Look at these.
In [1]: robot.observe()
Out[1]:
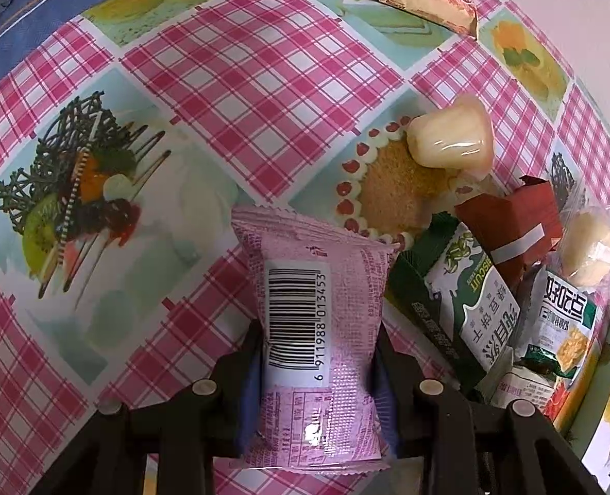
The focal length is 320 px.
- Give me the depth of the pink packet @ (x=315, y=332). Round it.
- around 0.10 m
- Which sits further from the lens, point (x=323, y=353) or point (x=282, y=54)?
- point (x=282, y=54)
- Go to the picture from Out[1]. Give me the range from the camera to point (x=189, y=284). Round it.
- around 0.13 m
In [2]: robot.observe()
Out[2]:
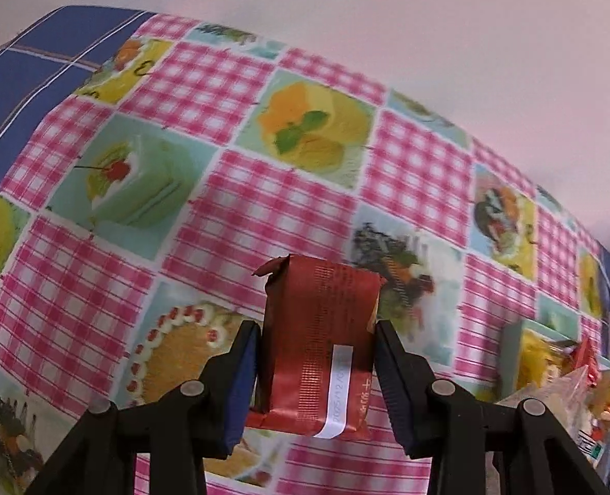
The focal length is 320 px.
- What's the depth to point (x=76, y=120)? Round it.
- around 0.23 m
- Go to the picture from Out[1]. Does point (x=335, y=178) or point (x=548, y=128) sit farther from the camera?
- point (x=548, y=128)
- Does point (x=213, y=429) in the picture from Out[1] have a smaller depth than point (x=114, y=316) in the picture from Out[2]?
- yes
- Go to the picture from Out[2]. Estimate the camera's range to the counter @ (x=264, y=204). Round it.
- around 0.25 m
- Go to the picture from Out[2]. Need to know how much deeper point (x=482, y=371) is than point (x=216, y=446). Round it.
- around 0.18 m
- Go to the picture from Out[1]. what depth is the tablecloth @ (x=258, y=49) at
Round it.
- around 0.15 m
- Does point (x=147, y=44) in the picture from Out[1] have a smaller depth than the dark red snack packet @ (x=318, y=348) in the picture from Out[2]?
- no
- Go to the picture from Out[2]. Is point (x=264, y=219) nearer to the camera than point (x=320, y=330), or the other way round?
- point (x=320, y=330)
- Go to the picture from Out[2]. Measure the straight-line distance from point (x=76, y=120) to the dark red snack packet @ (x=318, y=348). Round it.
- around 0.30 m
